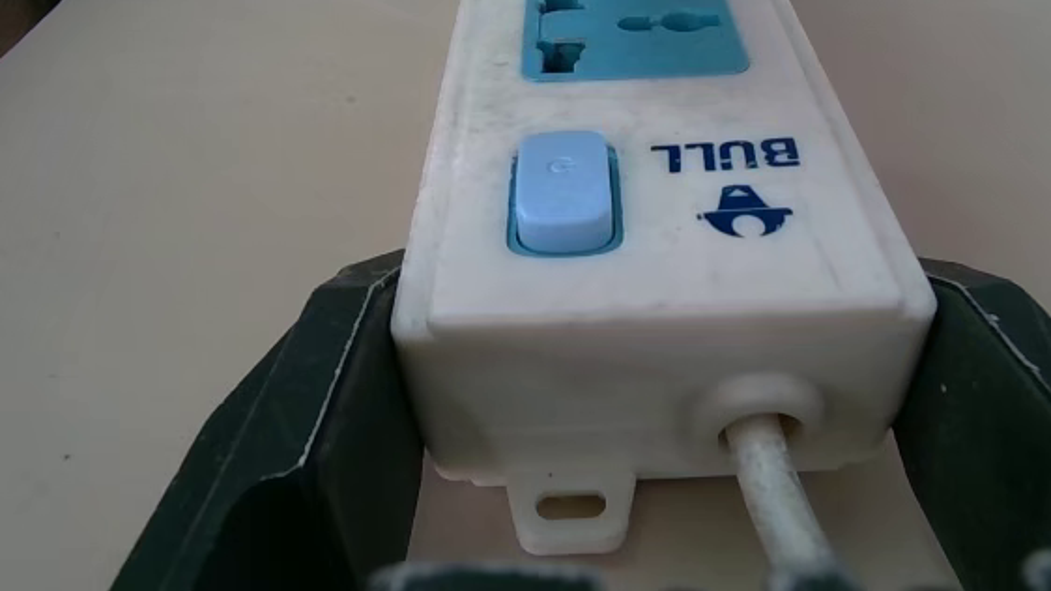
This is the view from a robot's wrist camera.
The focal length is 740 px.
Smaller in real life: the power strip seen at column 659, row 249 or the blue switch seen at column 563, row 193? The blue switch
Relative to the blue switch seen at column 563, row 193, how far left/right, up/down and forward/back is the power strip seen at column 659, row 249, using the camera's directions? Right 1.0 centimeters, down 0.6 centimeters, back 0.2 centimeters
